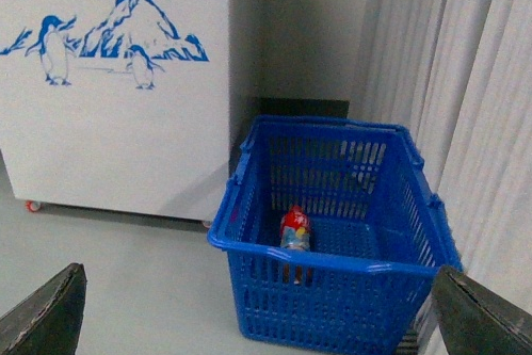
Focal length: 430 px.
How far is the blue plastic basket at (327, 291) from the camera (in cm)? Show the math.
Actual size ≈ 32.4 cm
Opposite edges: (214, 221), (456, 251)
Size in the image = √((456 − 214)² + (251 − 221)²) = 244 px
Depth = focal length × actual size ÷ size in the image = 430 × 32.4 ÷ 244 = 57.1 cm
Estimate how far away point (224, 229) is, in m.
0.617
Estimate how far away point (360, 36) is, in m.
1.142
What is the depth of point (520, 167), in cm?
43.0
